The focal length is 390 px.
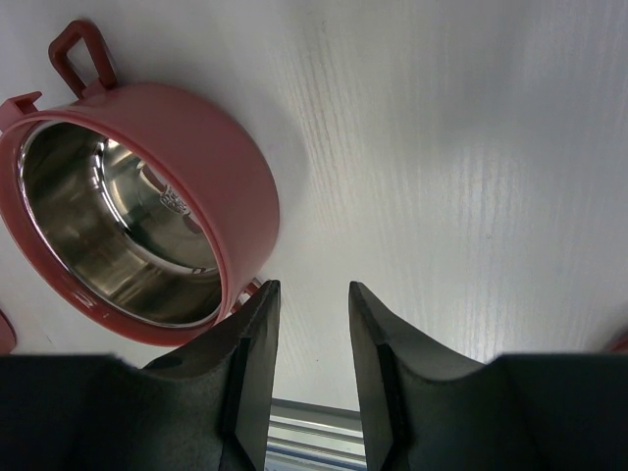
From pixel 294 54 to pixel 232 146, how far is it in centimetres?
5.6

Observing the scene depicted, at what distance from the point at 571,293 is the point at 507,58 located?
12.8cm

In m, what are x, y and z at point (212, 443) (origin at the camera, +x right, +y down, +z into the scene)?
(-0.017, 0.033, 0.062)

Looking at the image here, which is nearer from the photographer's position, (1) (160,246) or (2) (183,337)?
(2) (183,337)

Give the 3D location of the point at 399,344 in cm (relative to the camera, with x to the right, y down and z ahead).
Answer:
(1.8, 2.3, 8.5)

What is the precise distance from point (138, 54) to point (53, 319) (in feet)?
1.084

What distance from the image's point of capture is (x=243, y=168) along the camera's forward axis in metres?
0.203

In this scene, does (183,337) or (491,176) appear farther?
(183,337)

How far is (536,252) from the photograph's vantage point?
0.199m

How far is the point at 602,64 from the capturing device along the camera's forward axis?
14.9 cm

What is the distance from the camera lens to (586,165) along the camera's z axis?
17.0 cm

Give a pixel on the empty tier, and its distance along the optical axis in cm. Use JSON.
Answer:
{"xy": [127, 207], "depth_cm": 26.7}

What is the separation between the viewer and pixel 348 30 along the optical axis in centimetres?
17.2

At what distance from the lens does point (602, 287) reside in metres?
0.197

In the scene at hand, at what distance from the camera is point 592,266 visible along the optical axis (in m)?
0.193

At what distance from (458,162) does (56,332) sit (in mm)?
452

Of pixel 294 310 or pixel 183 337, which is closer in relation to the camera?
pixel 183 337

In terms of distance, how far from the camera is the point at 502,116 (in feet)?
0.559
